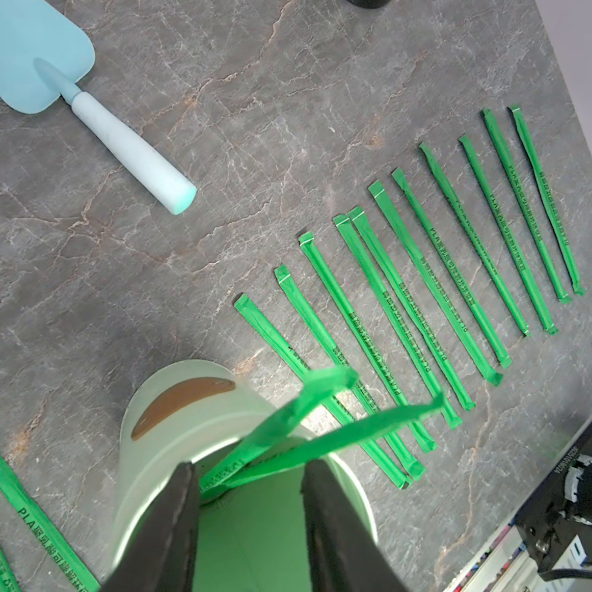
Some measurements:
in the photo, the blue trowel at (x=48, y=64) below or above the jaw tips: above
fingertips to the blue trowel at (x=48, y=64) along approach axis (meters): 0.220
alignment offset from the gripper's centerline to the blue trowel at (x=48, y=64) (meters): 0.139 to the left / 0.109 up
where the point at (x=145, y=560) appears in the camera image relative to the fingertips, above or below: below
